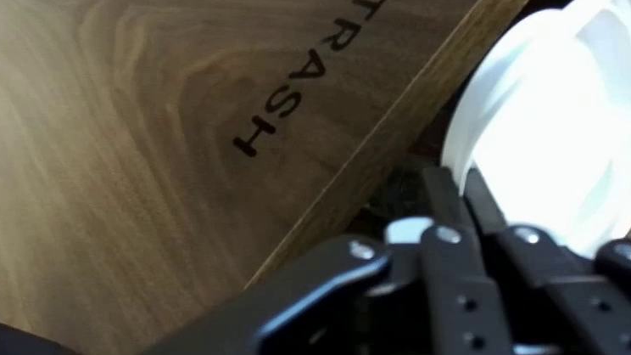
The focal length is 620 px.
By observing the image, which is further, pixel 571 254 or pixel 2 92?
pixel 2 92

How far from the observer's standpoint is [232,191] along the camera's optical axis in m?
0.228

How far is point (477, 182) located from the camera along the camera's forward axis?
5.97 inches

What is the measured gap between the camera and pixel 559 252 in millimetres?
116

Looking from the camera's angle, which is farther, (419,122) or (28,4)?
(28,4)

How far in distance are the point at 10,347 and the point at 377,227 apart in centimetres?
13.0

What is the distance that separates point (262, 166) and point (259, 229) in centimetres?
2.7

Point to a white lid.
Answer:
(561,125)

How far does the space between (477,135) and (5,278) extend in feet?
0.752

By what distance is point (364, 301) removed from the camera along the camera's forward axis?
11.9 cm

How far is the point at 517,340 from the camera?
0.105 metres

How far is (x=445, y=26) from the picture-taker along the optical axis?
0.208m

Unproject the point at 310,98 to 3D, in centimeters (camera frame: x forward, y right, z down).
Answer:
(23.0, -0.2, -3.0)

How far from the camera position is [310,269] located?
0.113 metres

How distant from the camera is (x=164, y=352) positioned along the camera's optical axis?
0.093 metres

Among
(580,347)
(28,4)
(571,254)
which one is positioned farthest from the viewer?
(28,4)

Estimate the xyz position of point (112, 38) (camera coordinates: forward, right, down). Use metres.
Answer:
(0.364, -0.118, -0.081)

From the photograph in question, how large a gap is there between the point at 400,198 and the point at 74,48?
0.887 feet
